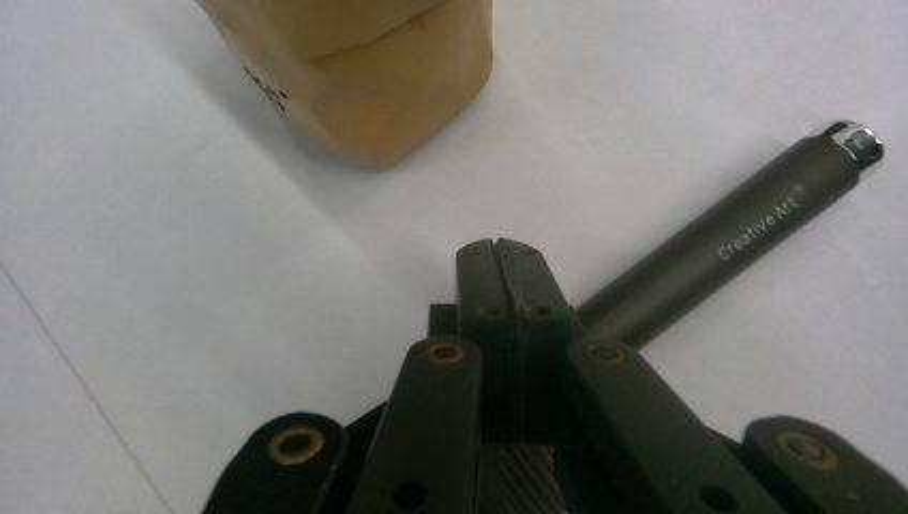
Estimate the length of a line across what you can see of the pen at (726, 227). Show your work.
True span: about 1.8 cm
Opposite edges: (711, 207), (752, 262)
Span in the image = sqrt((752 - 711)^2 + (262 - 207)^2) = 69 px
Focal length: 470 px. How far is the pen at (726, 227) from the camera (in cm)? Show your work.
Distance = focal length * true span / span in the image = 470 * 1.8 / 69 = 12.3 cm
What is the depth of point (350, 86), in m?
0.11
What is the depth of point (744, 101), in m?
0.15
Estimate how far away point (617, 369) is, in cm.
6.7
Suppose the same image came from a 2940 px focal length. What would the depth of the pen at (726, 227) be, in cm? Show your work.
Distance = focal length * true span / span in the image = 2940 * 1.8 / 69 = 76.7 cm
